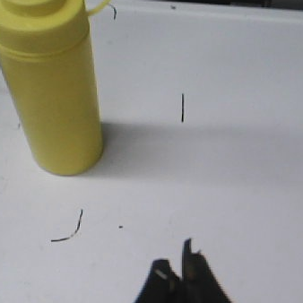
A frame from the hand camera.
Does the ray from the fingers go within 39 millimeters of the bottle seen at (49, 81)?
No
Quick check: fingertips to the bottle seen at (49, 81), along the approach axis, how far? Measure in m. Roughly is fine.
0.20 meters
